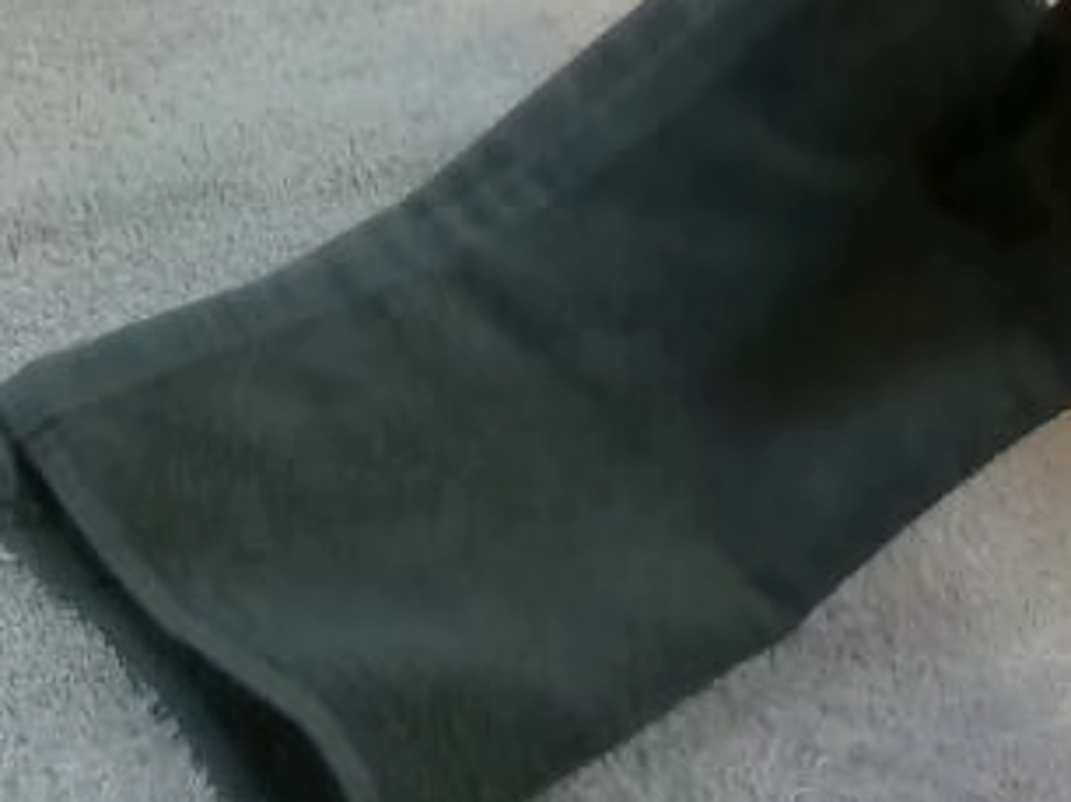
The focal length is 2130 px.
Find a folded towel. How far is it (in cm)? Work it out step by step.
Location: (582, 509)
Edge pixels: (470, 150), (776, 640)
Apparent span = √((776 - 470)² + (640 - 150)²) = 578 px
True span ≈ 12.4 cm
Depth = focal length · true span / apparent span = 2130 · 12.4 / 578 = 45.7 cm
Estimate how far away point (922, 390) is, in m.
0.447
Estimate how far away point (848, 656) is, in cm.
44.7
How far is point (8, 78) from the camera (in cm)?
44.9
